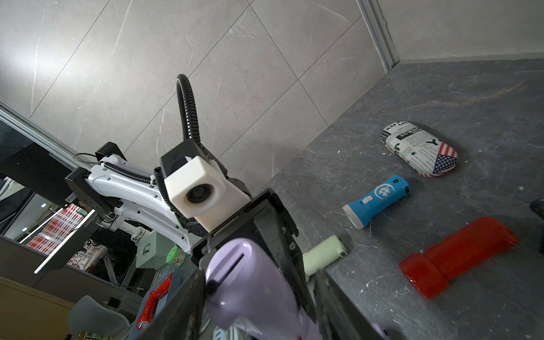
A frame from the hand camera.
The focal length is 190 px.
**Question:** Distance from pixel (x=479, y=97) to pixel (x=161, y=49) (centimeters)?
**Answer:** 77.1 cm

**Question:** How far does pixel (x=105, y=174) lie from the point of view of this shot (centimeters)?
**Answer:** 33.0 cm

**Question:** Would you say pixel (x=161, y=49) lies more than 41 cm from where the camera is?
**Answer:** yes

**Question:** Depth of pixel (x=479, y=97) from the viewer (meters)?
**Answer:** 0.363 m

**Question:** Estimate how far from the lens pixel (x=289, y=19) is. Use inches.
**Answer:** 23.2 in

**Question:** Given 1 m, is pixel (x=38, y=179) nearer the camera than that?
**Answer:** yes

